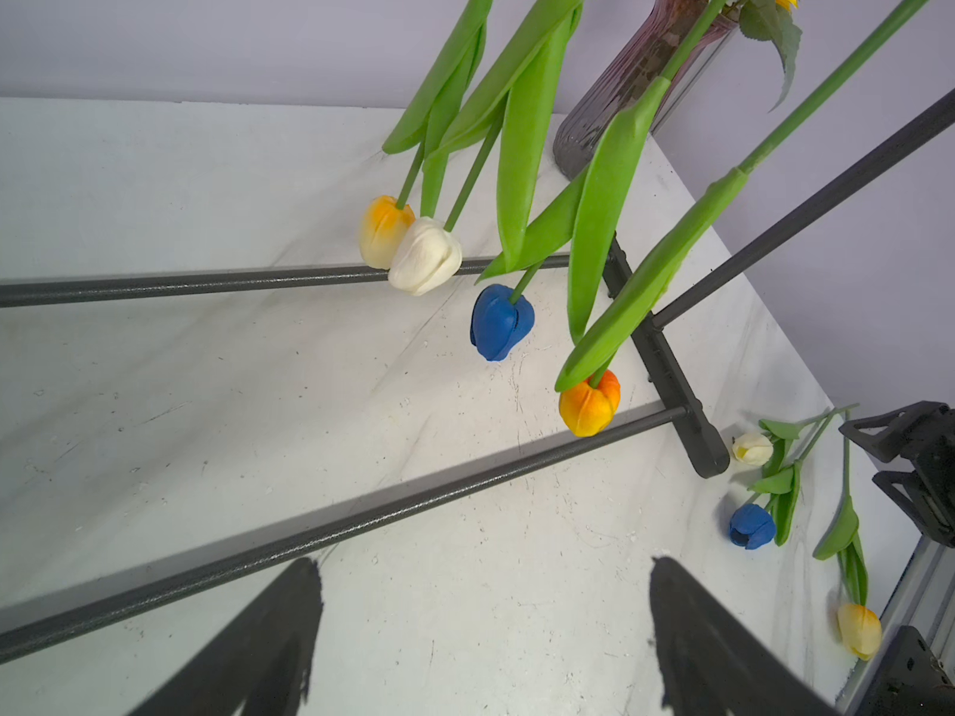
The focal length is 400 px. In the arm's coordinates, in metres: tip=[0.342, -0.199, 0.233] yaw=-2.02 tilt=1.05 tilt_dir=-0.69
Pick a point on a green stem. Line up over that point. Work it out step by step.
Green stem: at (496, 125)
Going straight down, the gripper lands at: (370, 597)
Error right in the image ≈ 0.005 m
Error up in the image ≈ 0.178 m
Image right, in the arm's axes = (cos(yaw), sin(yaw)) = (cos(-2.02), sin(-2.02)) = (-0.434, -0.901)
Image up, in the arm's axes = (-sin(yaw), cos(yaw)) = (0.901, -0.434)
Move = error right × image right + error up × image up = 0.005 × (-0.434, -0.901) + 0.178 × (0.901, -0.434) = (0.158, -0.082) m
New position = tip + move = (0.342, -0.199) + (0.158, -0.082) = (0.500, -0.281) m
Length of the move = √(0.158² + (-0.082)²) = 0.178 m
Lined up to begin with (within 0.02 m)? 0.178 ≥ 0.02, so no
